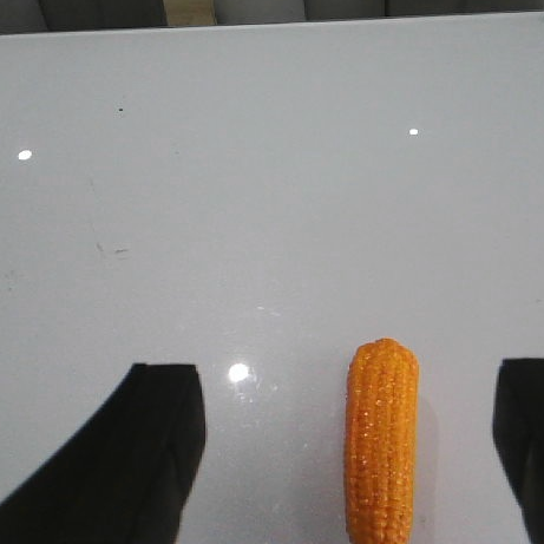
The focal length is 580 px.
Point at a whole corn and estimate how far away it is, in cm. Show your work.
Pixel: (382, 375)
Opposite edges: (346, 440), (414, 442)
Span in pixels = √((414 - 346)² + (442 - 440)²) = 68 px
Actual span ≈ 4.1 cm
Distance from the camera = focal length × actual span / span in pixels = 580 × 4.1 / 68 = 35.0 cm
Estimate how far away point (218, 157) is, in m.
0.59
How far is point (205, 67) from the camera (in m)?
0.71
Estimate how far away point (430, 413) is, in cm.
39.4
